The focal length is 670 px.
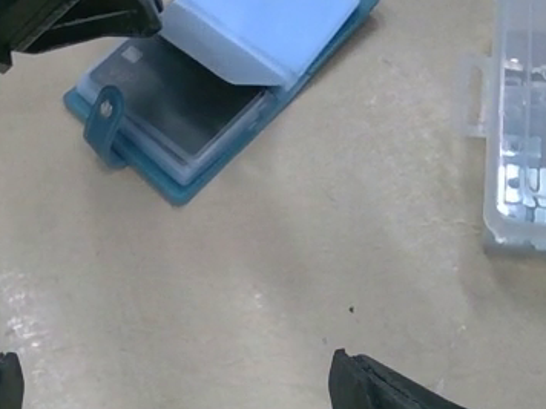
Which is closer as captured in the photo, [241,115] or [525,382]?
[525,382]

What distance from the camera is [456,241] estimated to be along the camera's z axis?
0.33m

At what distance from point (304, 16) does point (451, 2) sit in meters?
0.08

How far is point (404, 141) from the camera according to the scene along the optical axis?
349 mm

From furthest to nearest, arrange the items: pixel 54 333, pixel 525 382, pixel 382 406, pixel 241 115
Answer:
pixel 241 115
pixel 54 333
pixel 525 382
pixel 382 406

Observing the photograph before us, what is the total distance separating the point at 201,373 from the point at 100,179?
122 mm

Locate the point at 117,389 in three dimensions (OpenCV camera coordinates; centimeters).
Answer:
(-7.5, 8.9, 31.1)

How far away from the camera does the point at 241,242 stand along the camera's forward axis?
336 millimetres

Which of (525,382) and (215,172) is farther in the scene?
(215,172)

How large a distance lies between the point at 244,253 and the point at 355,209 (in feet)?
0.19

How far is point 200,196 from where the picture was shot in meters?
0.35

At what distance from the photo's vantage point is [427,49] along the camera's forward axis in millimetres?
370

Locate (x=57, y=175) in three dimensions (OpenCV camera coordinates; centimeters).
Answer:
(-12.2, -1.6, 36.4)

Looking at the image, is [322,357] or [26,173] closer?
[322,357]

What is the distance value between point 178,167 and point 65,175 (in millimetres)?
72

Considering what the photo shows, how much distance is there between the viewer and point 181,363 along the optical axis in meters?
0.31

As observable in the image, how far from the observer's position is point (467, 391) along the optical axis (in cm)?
29.7

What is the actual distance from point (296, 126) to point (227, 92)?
0.04m

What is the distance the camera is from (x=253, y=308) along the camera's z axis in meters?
0.32

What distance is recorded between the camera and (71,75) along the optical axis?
1.285ft

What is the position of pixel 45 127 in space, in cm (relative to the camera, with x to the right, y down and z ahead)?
(-13.4, -4.5, 37.8)

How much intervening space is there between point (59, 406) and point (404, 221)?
190mm

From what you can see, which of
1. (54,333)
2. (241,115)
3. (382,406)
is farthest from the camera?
(241,115)
